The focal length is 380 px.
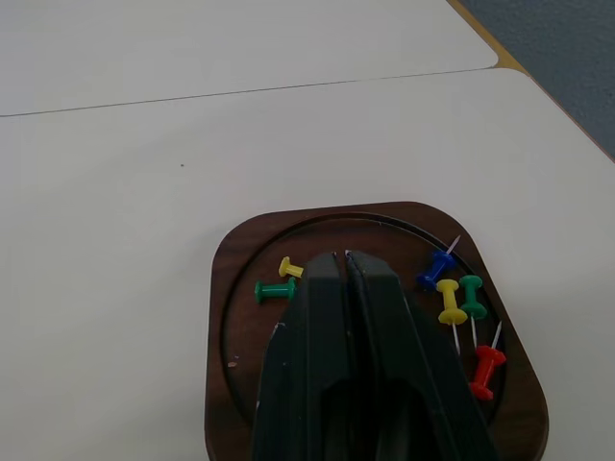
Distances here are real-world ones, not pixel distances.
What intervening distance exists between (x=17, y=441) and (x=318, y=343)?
11.4 centimetres

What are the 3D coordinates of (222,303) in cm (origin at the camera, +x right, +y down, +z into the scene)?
(-2.9, 2.7, 13.9)

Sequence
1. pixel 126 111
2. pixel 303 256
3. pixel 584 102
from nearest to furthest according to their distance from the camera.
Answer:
pixel 303 256 → pixel 126 111 → pixel 584 102

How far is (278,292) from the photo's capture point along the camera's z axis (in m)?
0.140

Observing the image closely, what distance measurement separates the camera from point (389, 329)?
2.51 inches

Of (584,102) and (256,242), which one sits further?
(584,102)

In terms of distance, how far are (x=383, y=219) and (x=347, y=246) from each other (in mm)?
21

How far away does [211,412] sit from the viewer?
0.116 metres

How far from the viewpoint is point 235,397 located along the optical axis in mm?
120

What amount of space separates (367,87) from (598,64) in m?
0.245

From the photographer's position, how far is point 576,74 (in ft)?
1.154

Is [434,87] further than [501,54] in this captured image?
No

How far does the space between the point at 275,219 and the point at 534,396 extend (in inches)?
4.42

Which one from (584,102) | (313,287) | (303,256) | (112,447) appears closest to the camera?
(313,287)

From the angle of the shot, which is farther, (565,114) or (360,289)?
(565,114)

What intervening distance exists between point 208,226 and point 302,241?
4.6 cm

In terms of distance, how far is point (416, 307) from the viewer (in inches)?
2.85

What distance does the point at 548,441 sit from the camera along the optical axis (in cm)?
11.8

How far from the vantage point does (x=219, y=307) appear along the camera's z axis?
0.454 ft

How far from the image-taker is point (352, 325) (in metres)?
0.070

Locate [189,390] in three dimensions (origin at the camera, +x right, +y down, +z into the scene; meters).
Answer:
(-0.038, 0.054, 0.127)

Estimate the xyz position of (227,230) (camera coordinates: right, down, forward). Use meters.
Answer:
(-0.034, 0.000, 0.169)
